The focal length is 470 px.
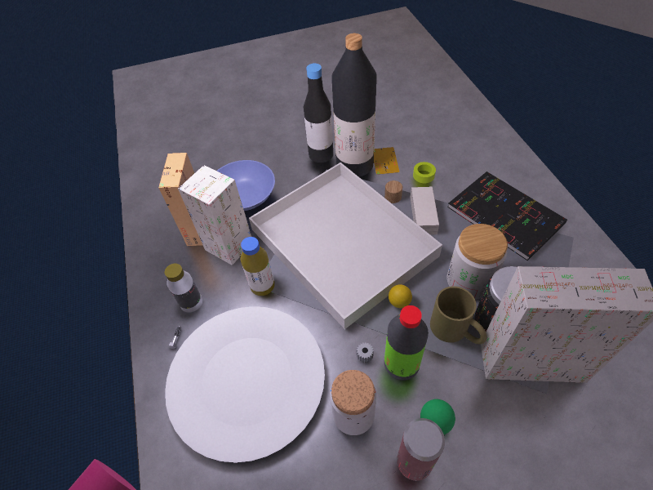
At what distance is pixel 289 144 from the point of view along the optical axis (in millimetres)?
1156

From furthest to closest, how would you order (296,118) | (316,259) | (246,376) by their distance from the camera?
(296,118) > (316,259) > (246,376)

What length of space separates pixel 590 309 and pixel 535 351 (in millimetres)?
129

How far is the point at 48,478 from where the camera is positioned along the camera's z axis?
1544mm

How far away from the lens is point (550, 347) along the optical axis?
669 millimetres

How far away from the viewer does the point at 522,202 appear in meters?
0.986

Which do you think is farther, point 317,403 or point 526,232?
point 526,232

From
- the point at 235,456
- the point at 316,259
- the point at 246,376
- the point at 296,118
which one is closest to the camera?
the point at 235,456

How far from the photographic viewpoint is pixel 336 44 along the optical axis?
1414mm

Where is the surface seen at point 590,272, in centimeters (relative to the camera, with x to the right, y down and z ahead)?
(34.5, 3.6, 61.2)

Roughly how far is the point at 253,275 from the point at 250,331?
0.101 metres

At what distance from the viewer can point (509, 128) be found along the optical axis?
45.14 inches

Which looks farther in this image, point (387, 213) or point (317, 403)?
point (387, 213)

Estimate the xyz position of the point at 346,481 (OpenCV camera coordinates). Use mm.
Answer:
(30, 352, 698)

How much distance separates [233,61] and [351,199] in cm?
66.1

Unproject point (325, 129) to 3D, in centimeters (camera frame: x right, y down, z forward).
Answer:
(-0.3, -25.6, 103.7)

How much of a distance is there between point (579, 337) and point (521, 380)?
0.166 m

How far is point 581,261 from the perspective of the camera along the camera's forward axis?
906 millimetres

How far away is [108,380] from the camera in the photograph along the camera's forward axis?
1.739m

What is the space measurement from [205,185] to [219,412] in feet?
1.262

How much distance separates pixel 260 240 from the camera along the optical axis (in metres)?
0.980

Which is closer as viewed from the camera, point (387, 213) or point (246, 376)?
point (246, 376)

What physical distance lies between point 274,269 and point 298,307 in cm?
10.1
